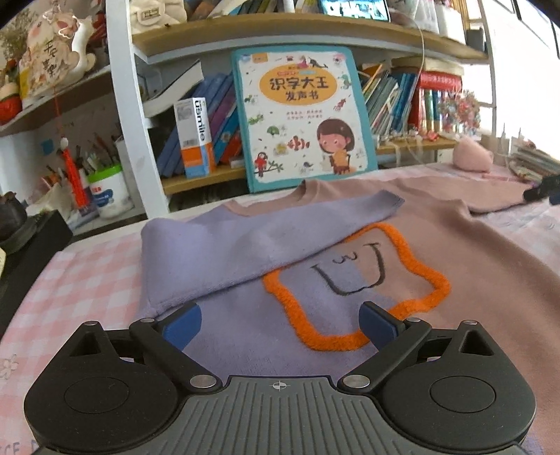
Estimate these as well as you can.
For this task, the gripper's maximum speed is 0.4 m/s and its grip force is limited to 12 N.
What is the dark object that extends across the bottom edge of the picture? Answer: It is a black robotic gripper with two rounded jaws.
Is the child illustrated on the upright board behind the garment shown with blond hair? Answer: No, the illustrated child has dark brown hair.
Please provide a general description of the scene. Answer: A garment in muted purple and brownish pink, with an orange trim, is spread over a table with a pale checkered covering. Behind it stand white-framed wooden shelves filled with books and assorted items, along with an illustrated board showing a child. A black gripper is visible in the foreground.
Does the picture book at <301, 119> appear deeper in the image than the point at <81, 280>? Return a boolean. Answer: true
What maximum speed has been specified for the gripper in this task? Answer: The specified maximum speed is 0.4 m/s.
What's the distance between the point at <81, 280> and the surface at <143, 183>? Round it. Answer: approx. 20cm
